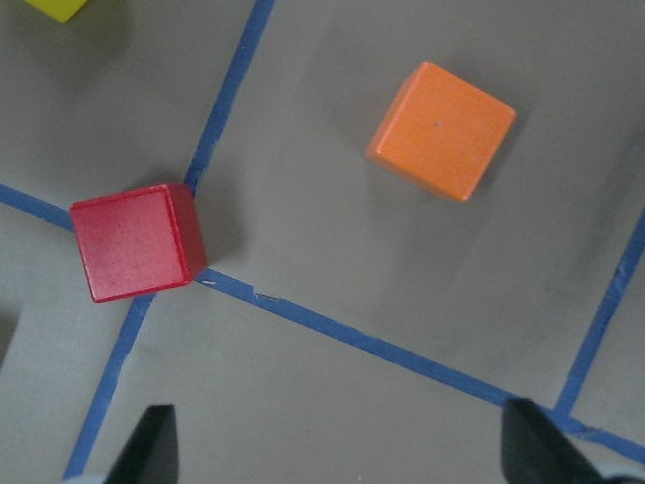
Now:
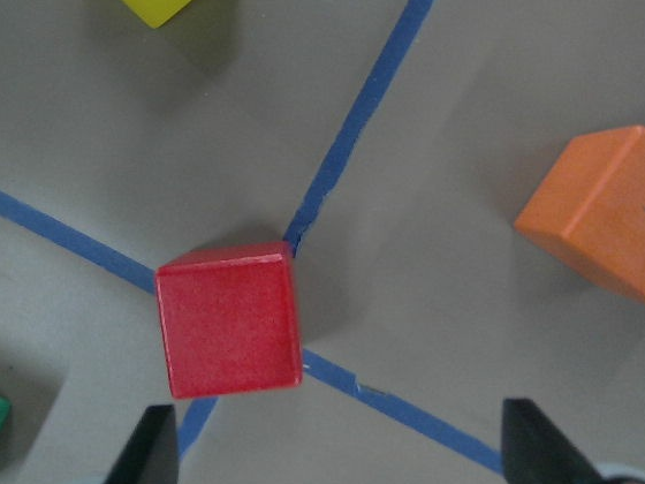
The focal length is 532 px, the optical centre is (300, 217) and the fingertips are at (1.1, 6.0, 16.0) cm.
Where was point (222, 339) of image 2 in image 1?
[125, 254]
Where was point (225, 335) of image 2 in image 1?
[127, 251]
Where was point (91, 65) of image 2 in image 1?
[15, 56]
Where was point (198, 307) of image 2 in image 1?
[105, 231]
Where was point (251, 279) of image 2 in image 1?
[143, 205]
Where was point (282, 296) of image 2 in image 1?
[169, 216]
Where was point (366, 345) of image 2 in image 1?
[259, 261]
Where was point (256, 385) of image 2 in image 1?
[154, 287]
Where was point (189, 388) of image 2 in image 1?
[104, 294]
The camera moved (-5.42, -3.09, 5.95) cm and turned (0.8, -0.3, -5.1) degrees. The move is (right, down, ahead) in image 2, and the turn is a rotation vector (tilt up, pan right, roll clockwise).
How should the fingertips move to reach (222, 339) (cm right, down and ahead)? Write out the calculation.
In image 1: (125, 254)
Lens distortion: small
Without the rotation = (125, 254) rotated by (-0.8, 0.3, 5.1) degrees = (125, 246)
Shift in x = 125 − 222 = -97 px
Pixels from centre = 125 − 300 = -175 px
Depth = (focal length × move right − pixels from centre × move ahead) / shift = (532 × (-5.42) − (-175) × 5.95) / (-97) = (-2883.44 − (-1041.25)) / (-97) = -1842.19 / (-97) = 19.0 cm
Right of the camera = (x − centre x) × depth / focal length = (222 − 300) × 19.0 / 532 = -2.8 cm
Down from the camera = (y − centre y) × depth / focal length = (339 − 217) × 19.0 / 532 = 4.4 cm
Offset = (right, down, depth) − fingertips = (-2.8, 4.4, 19.0) − (1.1, 6.0, 16.0) = (-3.9, -1.6, 3.0) cm
Would closing now pinch that exact spot? no
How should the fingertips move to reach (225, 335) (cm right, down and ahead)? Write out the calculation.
In image 1: (127, 251)
Lens distortion: small
Without the rotation = (127, 251) rotated by (-0.8, 0.3, 5.1) degrees = (127, 243)
Shift in x = 127 − 225 = -98 px
Pixels from centre = 127 − 300 = -173 px
Depth = (focal length × move right − pixels from centre × move ahead) / shift = (532 × (-5.42) − (-173) × 5.95) / (-98) = (-2883.44 − (-1029.35)) / (-98) = -1854.09 / (-98) = 18.9 cm
Right of the camera = (x − centre x) × depth / focal length = (225 − 300) × 18.9 / 532 = -2.7 cm
Down from the camera = (y − centre y) × depth / focal length = (335 − 217) × 18.9 / 532 = 4.2 cm
Offset = (right, down, depth) − fingertips = (-2.7, 4.2, 18.9) − (1.1, 6.0, 16.0) = (-3.8, -1.8, 2.9) cm
Would closing now pinch that exact spot? no
